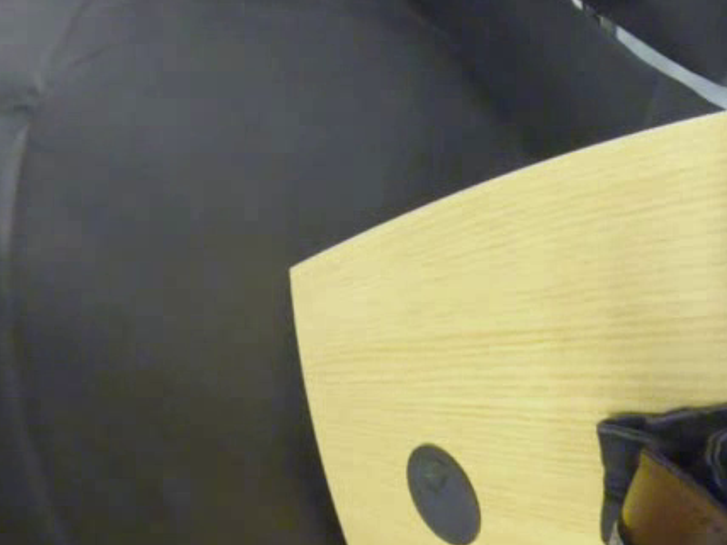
Out of point (x=242, y=515) and point (x=505, y=73), the one further from the camera is point (x=505, y=73).
The camera is separated from point (x=452, y=333) by 23.1 cm.
Relative to the camera, point (x=184, y=248) sits at a depth of 35.9 cm.
Point (x=683, y=150) lies at roughly 14.0 cm from the camera.
Of the two, point (x=226, y=260) and point (x=559, y=372), the farther is point (x=226, y=260).
